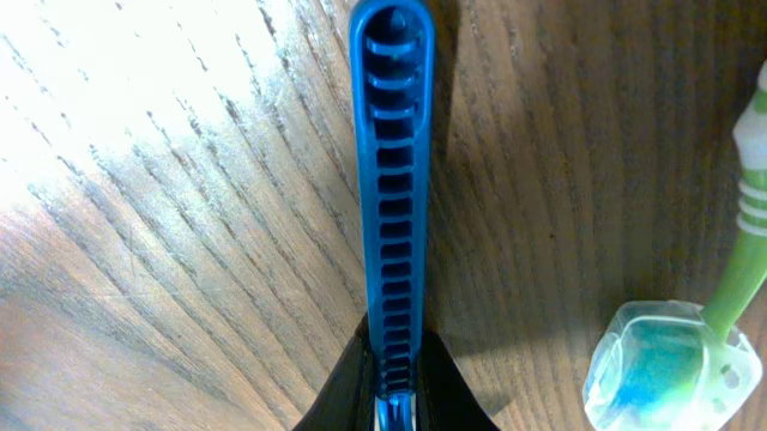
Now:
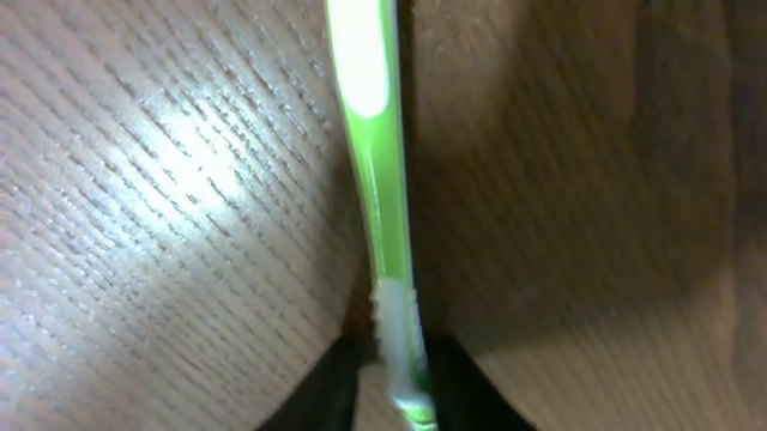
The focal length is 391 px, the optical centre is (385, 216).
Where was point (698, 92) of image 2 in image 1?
out of view
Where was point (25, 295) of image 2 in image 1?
out of view
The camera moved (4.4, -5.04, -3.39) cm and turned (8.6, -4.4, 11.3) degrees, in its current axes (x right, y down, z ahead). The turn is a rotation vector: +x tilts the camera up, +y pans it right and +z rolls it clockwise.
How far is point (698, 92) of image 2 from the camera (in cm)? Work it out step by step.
In image 1: out of view, so can't triangulate
Depth ≈ 7.5 cm
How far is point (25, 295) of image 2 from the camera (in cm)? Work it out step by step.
In image 1: out of view, so can't triangulate
Depth ≈ 8.7 cm
